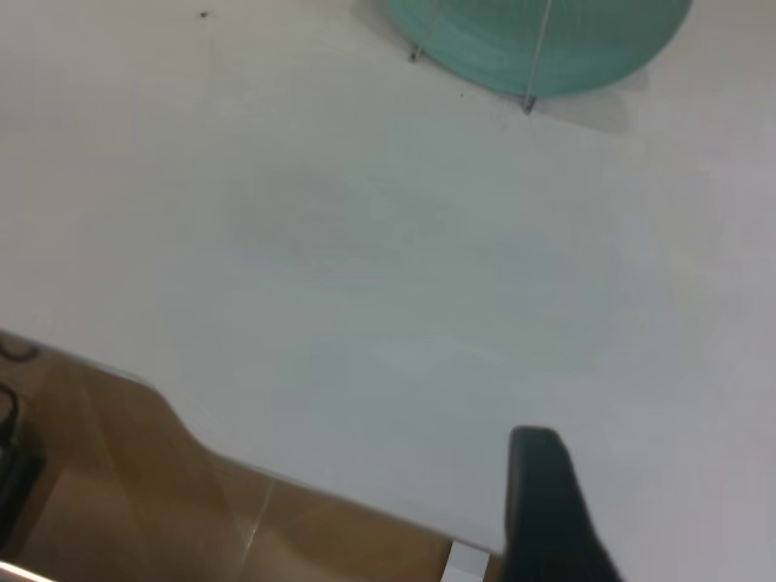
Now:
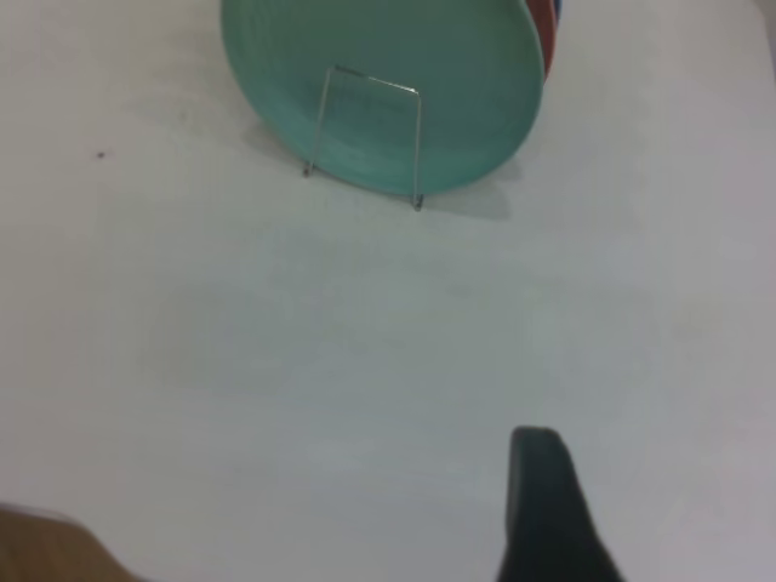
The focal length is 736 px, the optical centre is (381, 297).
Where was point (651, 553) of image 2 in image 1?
[717, 504]
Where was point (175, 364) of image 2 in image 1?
[259, 246]
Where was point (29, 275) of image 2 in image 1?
[125, 136]
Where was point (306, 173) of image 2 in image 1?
[412, 58]
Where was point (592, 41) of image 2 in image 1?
out of view
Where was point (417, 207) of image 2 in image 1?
[527, 110]
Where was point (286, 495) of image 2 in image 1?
[355, 391]
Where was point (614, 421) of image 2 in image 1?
[703, 366]
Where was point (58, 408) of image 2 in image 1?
[144, 273]
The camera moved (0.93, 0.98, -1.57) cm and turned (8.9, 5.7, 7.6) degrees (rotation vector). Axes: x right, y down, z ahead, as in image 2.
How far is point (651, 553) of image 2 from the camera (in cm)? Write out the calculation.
Same point in image 1: (717, 504)
Lens distortion: small
With the camera's turn undone = (717, 504) rotated by (-8.9, -5.7, -7.6) degrees = (679, 579)
Parallax in x = 679 - 651 = 28 px
Pixels from centre = 679 - 381 = 298 px
Depth = (focal length * move right - pixels from centre * move ahead) / parallax = (736 * 0.93 - 298 * (-1.57)) / 28 = (684.48 - (-467.86)) / 28 = 1152.34 / 28 = 41.2 cm
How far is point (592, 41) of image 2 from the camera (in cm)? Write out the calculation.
Same point in image 1: out of view, so can't triangulate
Depth ≈ 63.6 cm
